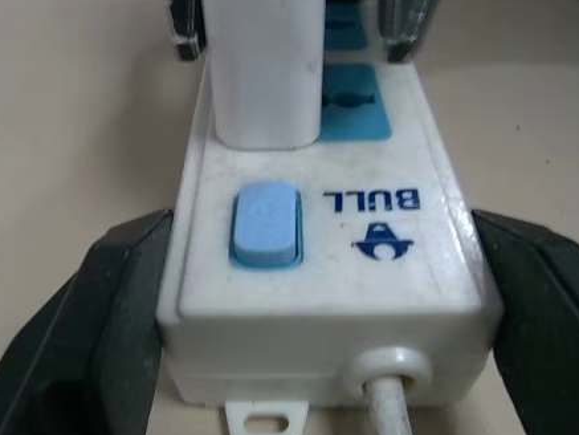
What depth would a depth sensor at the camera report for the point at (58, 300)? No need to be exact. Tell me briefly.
7 centimetres, roughly.
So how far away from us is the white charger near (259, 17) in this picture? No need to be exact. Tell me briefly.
Roughly 9 centimetres.
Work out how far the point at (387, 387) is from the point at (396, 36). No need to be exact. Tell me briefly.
About 6 centimetres.
